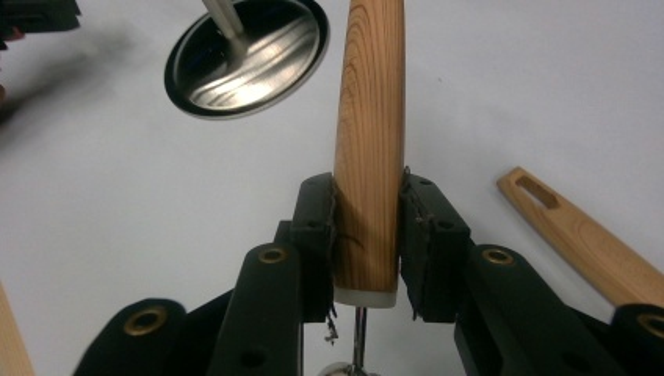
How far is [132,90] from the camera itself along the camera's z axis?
300 mm

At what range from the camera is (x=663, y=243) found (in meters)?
0.16

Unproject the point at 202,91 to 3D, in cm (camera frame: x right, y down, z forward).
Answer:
(-10.3, -7.7, 27.2)

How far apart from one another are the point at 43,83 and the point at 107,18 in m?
0.10

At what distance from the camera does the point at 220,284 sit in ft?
0.65

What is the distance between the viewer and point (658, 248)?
0.16 meters

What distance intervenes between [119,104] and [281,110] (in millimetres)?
156

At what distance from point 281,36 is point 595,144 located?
22.9 cm

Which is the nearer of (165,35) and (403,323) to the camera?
(403,323)

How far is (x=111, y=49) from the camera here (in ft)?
1.10

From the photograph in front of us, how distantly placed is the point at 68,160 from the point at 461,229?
319mm

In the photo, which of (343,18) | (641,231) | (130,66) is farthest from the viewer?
(130,66)

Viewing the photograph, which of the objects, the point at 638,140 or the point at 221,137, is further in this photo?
the point at 221,137

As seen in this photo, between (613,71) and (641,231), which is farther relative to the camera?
(613,71)

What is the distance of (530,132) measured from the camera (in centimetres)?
19.8

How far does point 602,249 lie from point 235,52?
274 mm

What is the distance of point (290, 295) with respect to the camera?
6.1 cm

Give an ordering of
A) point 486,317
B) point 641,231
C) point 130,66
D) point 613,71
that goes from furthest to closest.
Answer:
point 130,66 → point 613,71 → point 641,231 → point 486,317

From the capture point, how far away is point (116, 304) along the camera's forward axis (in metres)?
0.21

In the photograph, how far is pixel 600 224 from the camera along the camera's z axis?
0.15 metres

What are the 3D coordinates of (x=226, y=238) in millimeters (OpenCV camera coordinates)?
(-65, 32, 211)

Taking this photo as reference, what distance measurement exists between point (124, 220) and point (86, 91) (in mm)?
160

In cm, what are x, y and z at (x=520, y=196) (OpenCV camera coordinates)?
(9.5, 0.5, 17.0)
